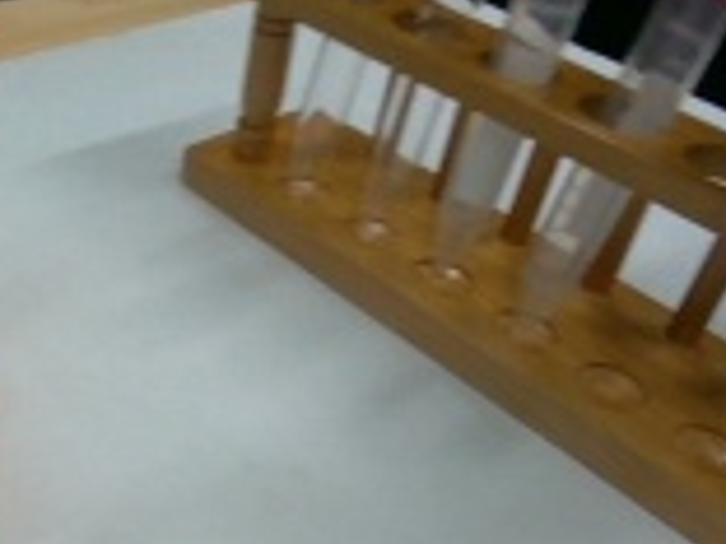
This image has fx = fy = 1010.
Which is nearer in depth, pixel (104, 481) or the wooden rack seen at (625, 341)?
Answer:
Pixel (104, 481) is the nearer one.
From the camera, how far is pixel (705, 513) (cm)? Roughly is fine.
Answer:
Somewhere near 27cm.
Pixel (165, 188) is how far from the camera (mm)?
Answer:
I'd say 362mm.
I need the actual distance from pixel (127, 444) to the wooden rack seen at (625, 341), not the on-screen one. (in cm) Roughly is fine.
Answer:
Estimated: 15cm.
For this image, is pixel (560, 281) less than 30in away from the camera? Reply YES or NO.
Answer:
YES
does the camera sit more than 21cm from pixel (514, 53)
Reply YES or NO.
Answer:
YES
